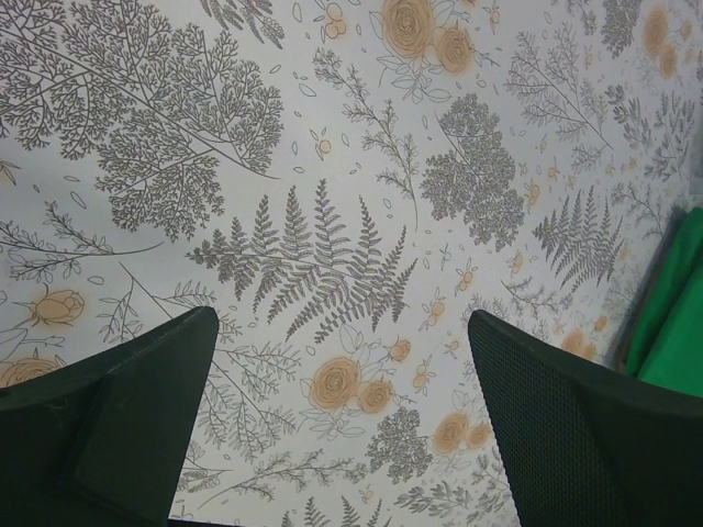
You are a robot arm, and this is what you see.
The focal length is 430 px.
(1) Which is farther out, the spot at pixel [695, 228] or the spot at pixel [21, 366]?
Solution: the spot at pixel [695, 228]
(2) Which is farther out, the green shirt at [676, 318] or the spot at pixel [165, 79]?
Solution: the green shirt at [676, 318]
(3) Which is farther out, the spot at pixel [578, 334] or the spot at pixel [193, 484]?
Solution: the spot at pixel [578, 334]
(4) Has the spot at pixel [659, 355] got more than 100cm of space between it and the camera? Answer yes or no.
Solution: no
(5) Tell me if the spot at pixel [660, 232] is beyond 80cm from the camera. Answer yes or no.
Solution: no
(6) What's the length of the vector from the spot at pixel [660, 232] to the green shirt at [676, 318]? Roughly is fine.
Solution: about 10cm
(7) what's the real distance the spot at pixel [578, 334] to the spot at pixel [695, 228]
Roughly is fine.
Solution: about 19cm
